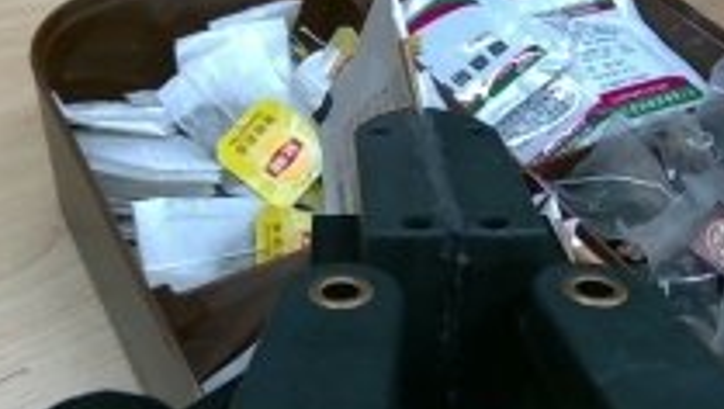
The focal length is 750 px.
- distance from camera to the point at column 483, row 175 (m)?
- 0.101 m
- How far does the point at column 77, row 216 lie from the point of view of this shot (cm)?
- 23.5 cm
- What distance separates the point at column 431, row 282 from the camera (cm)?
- 8.7 cm
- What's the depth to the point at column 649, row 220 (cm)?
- 22.7 cm
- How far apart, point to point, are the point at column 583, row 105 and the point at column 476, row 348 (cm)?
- 20.8 cm
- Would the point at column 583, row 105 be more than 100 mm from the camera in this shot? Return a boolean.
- True
